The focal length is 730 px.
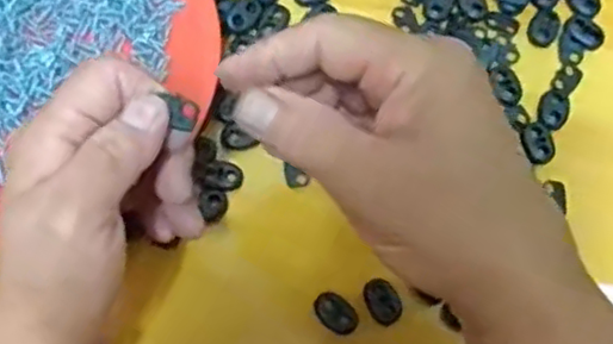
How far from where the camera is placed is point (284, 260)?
13.97 inches

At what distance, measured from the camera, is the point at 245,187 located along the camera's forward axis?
36.1 cm

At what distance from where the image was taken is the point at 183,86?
0.368 metres

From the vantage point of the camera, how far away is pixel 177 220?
295 millimetres

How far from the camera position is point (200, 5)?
36.7 cm

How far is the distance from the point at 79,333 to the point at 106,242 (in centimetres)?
3.6

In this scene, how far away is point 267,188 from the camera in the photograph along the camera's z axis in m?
0.363

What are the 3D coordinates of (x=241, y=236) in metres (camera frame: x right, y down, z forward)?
(-0.033, 0.032, 0.356)

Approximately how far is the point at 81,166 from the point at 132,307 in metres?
0.114

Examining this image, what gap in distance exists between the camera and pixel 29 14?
371 millimetres

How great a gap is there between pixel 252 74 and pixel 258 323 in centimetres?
13.5

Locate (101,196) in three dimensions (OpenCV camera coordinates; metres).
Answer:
(-0.070, 0.009, 0.240)

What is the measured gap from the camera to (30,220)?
23.1 centimetres

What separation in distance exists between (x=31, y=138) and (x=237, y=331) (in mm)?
143

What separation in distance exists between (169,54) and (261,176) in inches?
3.10

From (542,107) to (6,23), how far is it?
28.3 centimetres

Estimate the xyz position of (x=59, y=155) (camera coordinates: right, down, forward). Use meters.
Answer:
(-0.087, -0.006, 0.247)

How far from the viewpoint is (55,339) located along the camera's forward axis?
243 millimetres
